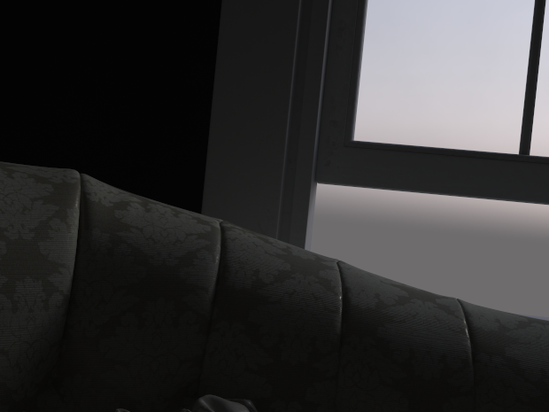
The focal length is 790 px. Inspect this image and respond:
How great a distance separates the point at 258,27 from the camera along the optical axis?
178cm

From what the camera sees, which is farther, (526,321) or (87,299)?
(526,321)

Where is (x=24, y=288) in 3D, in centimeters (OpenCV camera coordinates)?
(-35, 11, 109)

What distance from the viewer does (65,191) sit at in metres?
1.22

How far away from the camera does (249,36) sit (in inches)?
70.0

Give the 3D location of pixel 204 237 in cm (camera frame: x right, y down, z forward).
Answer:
(-11, 5, 128)

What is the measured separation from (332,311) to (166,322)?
256 mm

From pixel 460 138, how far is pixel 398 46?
0.85 feet

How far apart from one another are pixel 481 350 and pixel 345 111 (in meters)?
0.77

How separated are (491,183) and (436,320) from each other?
0.60 metres

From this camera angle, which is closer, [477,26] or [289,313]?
[289,313]

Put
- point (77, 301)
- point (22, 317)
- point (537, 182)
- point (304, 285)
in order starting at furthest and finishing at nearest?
point (537, 182) → point (304, 285) → point (77, 301) → point (22, 317)

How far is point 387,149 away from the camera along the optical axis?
180 cm

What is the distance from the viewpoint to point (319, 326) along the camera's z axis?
1.20m

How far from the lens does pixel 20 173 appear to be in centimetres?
123

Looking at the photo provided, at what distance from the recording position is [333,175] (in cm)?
182

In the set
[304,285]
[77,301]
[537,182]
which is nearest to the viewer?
[77,301]

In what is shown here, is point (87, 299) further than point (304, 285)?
No

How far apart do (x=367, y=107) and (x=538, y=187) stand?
430 mm

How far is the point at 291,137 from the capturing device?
5.91ft

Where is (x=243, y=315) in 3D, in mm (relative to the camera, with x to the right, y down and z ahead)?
(-48, 167, 1193)

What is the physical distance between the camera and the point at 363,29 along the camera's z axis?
5.98ft

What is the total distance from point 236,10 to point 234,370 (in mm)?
923
